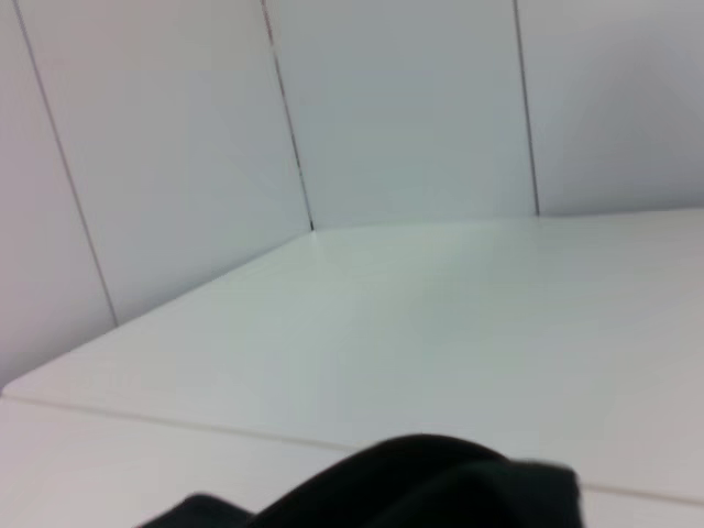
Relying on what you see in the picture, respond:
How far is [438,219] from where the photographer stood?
1017 mm

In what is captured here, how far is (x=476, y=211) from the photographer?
978mm

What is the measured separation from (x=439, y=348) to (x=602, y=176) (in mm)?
426

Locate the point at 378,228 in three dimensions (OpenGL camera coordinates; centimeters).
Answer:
(3.3, 6.1, -108.7)

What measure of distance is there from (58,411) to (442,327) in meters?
0.362

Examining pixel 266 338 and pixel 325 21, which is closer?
pixel 266 338

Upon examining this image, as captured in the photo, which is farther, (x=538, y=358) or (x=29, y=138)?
(x=29, y=138)

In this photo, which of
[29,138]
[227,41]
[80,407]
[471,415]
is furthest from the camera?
[227,41]

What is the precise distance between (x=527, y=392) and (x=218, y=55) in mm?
709

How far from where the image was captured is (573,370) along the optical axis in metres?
0.488

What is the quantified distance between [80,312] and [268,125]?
41.3 cm

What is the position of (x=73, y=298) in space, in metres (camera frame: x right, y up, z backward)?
(-0.344, -0.040, -0.809)

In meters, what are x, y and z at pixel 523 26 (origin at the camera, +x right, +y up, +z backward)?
(0.208, 0.302, -0.851)

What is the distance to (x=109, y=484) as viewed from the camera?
18.41 inches

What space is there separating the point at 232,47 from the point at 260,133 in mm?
130

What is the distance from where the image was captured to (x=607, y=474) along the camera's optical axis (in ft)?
1.200

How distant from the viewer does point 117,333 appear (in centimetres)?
83.1

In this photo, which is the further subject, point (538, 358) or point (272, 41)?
point (272, 41)

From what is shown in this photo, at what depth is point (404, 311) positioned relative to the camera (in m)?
0.693

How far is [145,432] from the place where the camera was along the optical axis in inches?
21.10

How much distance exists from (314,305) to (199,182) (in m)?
0.296

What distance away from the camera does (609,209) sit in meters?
0.885

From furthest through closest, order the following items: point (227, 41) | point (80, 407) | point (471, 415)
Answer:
point (227, 41)
point (80, 407)
point (471, 415)
